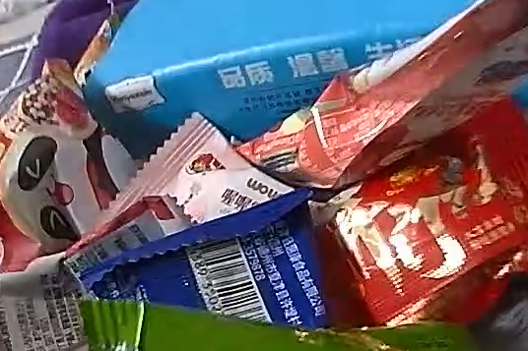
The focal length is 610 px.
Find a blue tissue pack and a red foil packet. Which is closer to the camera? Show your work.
Blue tissue pack: at (243, 32), depth ≈ 15.5 cm
Red foil packet: at (429, 236), depth ≈ 12.9 cm
Compare the depths: 12.9 < 15.5
Closer: red foil packet
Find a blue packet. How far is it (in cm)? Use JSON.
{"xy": [249, 263], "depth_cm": 12.9}
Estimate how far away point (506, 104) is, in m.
0.136
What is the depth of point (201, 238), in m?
0.129
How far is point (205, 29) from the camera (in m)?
0.162
